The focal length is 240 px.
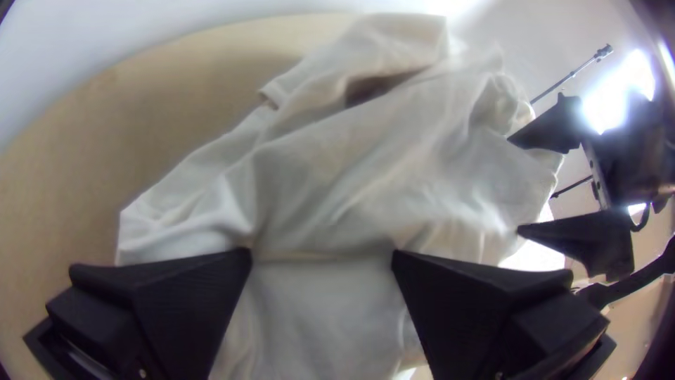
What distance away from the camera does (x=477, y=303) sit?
0.051 meters

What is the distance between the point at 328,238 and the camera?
10.0cm

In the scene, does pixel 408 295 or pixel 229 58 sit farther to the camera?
pixel 229 58

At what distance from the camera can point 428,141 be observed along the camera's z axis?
0.364 ft

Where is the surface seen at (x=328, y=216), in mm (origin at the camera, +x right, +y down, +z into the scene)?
(3, 9, 100)

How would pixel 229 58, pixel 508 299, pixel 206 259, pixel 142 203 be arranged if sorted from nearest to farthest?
pixel 508 299
pixel 206 259
pixel 142 203
pixel 229 58

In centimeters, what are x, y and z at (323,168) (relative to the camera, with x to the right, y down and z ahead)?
(0.1, -1.1, 10.1)

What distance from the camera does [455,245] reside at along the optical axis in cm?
10.8

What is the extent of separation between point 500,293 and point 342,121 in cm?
8.8

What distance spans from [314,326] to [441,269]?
0.186 ft

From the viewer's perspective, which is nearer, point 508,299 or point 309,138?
point 508,299

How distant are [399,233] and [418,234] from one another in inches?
0.41

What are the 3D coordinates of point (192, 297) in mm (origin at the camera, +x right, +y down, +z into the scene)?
(-38, 31, 61)

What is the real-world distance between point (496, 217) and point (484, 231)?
20 millimetres

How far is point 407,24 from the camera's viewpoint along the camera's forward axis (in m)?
0.106

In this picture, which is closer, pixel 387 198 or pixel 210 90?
pixel 387 198

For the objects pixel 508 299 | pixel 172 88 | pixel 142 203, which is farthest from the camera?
pixel 172 88

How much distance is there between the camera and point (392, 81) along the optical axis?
0.112 meters

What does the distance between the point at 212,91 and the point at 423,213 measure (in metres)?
0.155

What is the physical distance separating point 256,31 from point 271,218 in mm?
190

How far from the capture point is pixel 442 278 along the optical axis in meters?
0.069

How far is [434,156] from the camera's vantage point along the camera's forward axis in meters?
0.117

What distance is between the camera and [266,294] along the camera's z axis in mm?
98
